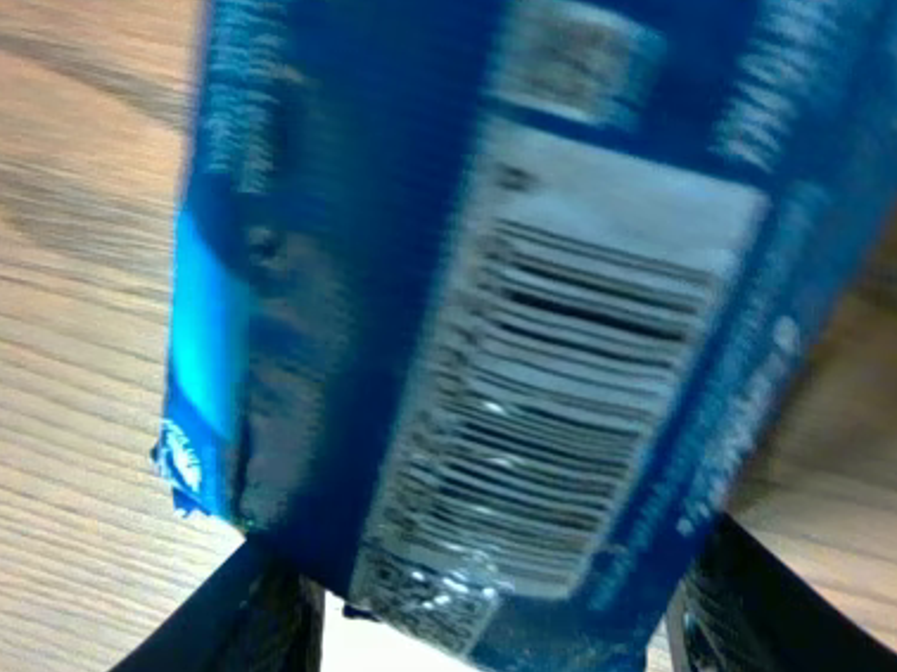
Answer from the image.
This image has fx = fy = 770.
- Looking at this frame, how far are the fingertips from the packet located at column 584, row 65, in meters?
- approx 0.064 meters
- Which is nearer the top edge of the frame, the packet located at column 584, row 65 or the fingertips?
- the packet located at column 584, row 65
